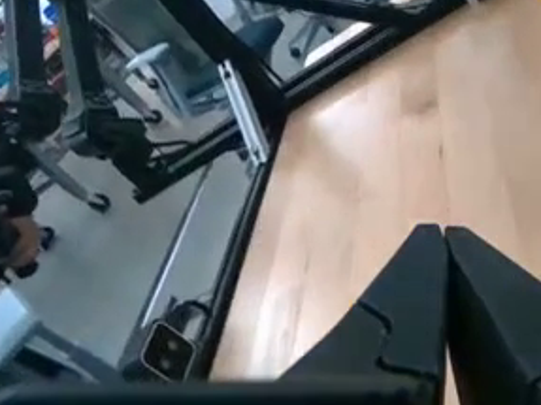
Taking the spot at [530, 51] as the reference, the spot at [259, 100] is farther away by 31 centimetres.
The actual distance between the spot at [259, 100] and the spot at [270, 366] is close to 45 centimetres.
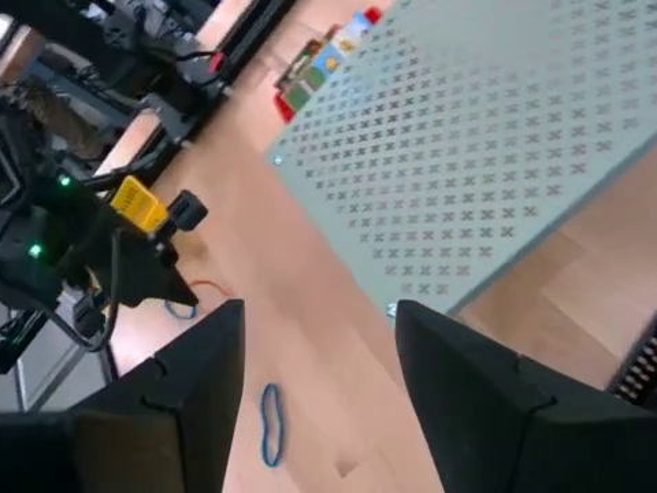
Taking the spot at [511, 158] as the reference, the spot at [88, 360] is farther away by 177 centimetres.
The actual distance between the spot at [58, 102] and the spot at [71, 158] is close to 49 centimetres.
